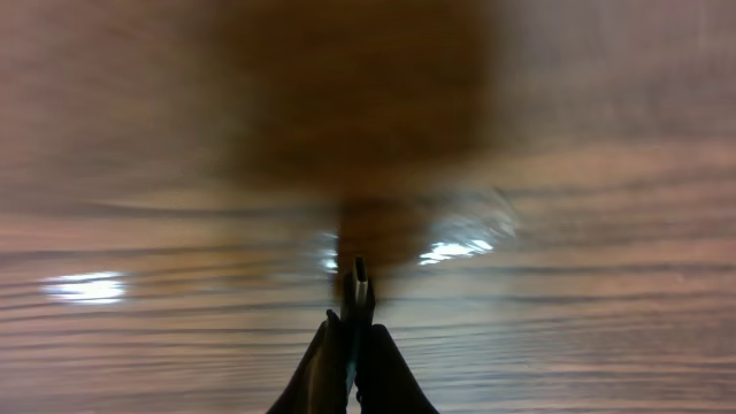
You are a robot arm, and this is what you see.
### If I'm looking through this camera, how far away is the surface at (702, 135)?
7.9 cm.

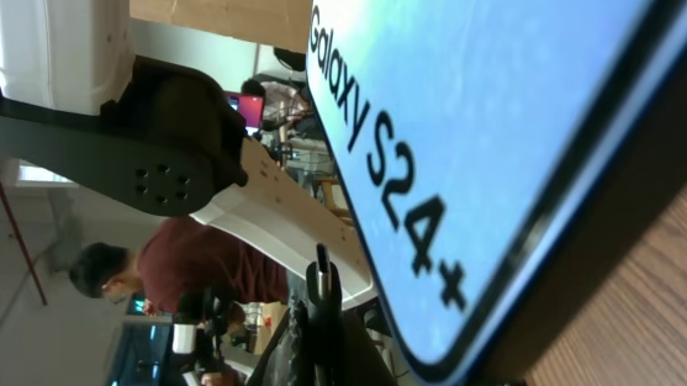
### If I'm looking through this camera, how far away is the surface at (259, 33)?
76.0 cm.

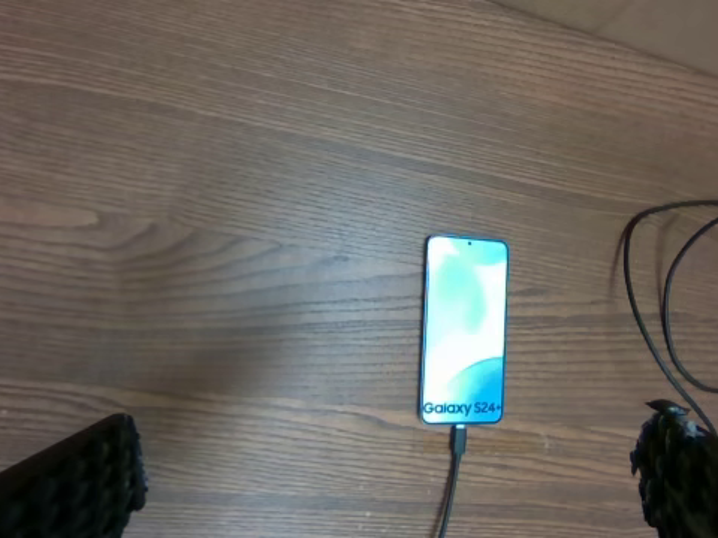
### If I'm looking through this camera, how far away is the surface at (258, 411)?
37.5 cm.

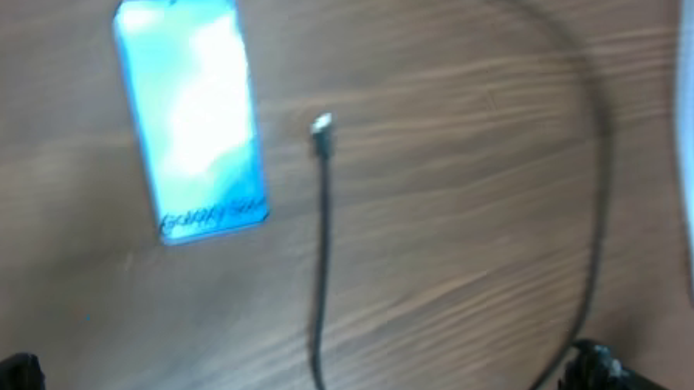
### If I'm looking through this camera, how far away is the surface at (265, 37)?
34.0 cm.

